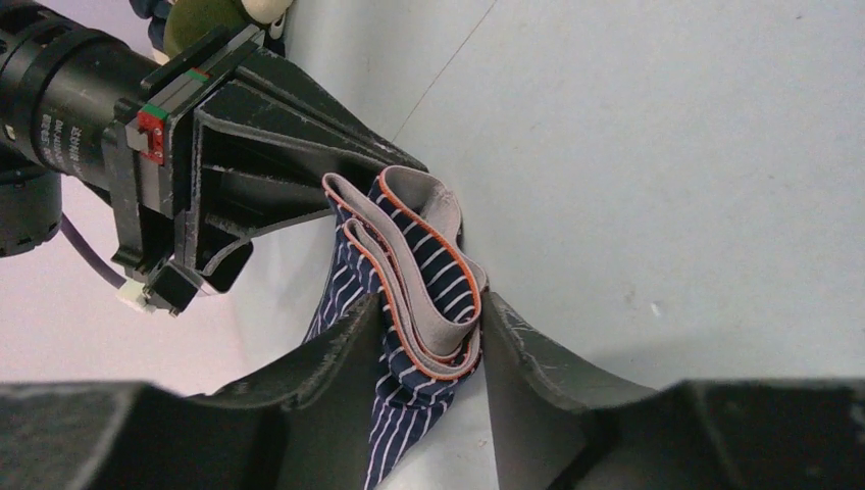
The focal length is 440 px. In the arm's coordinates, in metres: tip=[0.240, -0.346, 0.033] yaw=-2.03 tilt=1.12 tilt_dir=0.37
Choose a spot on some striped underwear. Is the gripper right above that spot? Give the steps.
Striped underwear: at (398, 259)
Going straight down, the gripper lands at: (430, 301)
Offset right in the image ≈ -0.003 m
Offset up in the image ≈ 0.015 m
Image right, in the arm's axes = (cos(yaw), sin(yaw)) = (cos(-2.03), sin(-2.03)) = (-0.443, -0.896)
Image up, in the arm's axes = (-sin(yaw), cos(yaw)) = (0.896, -0.443)
Move = offset right × image right + offset up × image up = -0.003 × (-0.443, -0.896) + 0.015 × (0.896, -0.443) = (0.015, -0.004) m
Target = tip + move = (0.240, -0.346) + (0.015, -0.004) = (0.255, -0.350) m
Length of the move = √(0.015² + (-0.004)²) = 0.016 m
Lined up (within 0.02 m)? 0.016 < 0.02, so yes
